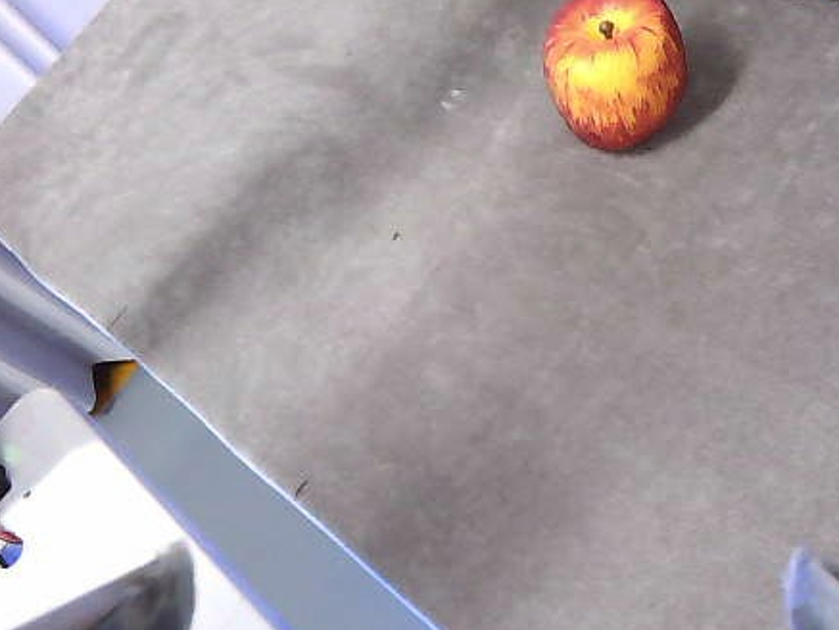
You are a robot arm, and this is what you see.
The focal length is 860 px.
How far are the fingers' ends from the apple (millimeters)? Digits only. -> 336
